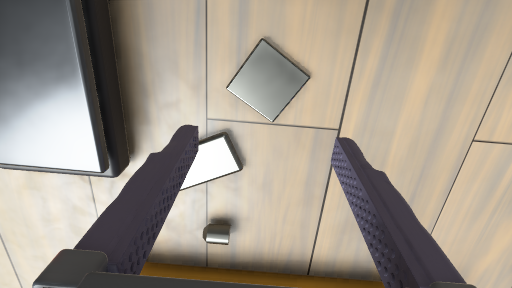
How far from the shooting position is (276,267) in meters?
0.38

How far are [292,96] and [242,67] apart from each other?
5.6 centimetres

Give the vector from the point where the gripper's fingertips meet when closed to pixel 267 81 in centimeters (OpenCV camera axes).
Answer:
(0.5, -6.0, 10.2)

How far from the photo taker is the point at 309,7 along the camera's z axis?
24.6 centimetres

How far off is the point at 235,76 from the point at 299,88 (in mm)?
63

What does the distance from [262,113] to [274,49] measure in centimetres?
6.3

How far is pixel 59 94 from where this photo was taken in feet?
0.75

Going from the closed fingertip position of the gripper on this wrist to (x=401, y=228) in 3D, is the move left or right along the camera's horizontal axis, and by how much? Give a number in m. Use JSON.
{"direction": "right", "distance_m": 0.043}

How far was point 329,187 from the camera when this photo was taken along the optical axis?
0.32 m

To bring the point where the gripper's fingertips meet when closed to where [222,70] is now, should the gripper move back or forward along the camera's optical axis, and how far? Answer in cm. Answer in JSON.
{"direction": "forward", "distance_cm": 10.4}

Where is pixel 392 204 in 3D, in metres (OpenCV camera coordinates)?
(0.052, 0.023, 0.106)

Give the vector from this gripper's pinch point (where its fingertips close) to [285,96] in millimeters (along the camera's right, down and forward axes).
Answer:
(23, -47, 107)

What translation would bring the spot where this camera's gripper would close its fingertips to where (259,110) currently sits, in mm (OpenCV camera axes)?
(-2, -34, 114)

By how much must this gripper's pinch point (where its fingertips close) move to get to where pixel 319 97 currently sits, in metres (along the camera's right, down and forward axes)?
(0.058, -0.046, 0.111)

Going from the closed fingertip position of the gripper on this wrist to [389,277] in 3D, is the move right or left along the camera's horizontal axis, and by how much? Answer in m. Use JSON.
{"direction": "right", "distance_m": 0.037}

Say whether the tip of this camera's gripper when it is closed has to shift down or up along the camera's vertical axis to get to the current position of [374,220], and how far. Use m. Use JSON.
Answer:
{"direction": "down", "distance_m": 0.029}

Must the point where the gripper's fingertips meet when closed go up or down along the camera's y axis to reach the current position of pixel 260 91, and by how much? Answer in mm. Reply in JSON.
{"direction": "up", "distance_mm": 51}

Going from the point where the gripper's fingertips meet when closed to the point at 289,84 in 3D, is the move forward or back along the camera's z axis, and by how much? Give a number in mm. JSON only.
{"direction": "forward", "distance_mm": 102}

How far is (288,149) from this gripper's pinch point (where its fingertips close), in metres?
0.14

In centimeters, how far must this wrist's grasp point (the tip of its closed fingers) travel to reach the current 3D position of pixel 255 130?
13.0
